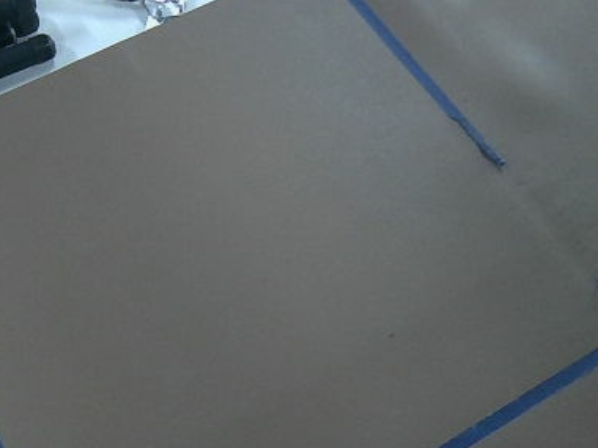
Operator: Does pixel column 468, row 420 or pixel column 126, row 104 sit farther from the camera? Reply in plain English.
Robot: Farther: pixel column 126, row 104
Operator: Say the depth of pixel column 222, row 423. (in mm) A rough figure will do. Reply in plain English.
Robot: Maybe 458 mm.
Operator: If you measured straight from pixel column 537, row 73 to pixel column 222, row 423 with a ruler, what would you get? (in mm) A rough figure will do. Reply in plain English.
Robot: The distance is about 369 mm.
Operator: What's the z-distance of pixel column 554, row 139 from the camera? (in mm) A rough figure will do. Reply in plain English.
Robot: 575 mm, roughly.
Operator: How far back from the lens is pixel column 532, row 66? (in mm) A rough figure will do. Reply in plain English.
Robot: Roughly 606 mm from the viewpoint.
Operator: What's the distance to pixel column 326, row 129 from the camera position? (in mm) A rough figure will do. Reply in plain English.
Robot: 567 mm.
